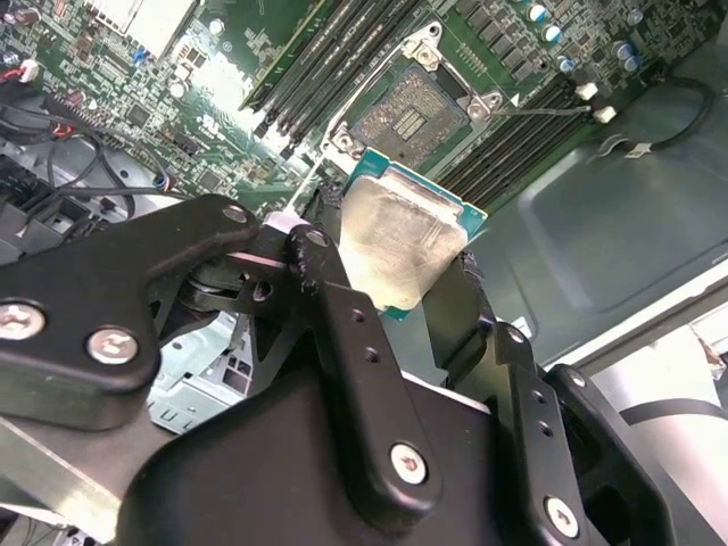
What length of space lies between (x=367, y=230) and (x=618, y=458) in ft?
0.292

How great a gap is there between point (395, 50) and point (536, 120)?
99 mm

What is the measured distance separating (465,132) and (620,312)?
0.487 feet

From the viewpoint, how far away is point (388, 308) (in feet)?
0.533

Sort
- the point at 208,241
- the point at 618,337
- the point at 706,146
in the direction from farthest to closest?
1. the point at 706,146
2. the point at 618,337
3. the point at 208,241

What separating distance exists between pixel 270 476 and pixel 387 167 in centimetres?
9.8

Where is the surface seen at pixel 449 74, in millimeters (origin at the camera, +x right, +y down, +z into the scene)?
(52, -117, 267)

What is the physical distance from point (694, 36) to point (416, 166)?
0.566ft

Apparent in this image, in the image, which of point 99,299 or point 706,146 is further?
point 706,146

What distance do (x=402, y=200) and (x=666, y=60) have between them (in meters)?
0.232

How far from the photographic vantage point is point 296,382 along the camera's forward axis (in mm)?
75

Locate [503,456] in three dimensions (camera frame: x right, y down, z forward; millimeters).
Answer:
(25, 33, 80)

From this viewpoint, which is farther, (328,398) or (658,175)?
(658,175)

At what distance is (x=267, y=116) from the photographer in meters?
0.280

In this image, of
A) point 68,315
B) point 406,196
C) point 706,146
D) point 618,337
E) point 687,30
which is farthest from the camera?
point 687,30

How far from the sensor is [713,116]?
225mm

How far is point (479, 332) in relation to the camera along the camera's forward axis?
0.125 meters

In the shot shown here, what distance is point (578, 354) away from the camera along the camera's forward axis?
7.75 inches

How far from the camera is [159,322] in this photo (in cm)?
8.9

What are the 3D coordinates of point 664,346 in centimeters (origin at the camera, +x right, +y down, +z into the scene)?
(24.7, 6.2, 36.4)

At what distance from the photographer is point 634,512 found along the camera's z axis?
0.085m

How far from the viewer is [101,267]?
0.071m

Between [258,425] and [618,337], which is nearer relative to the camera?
[258,425]
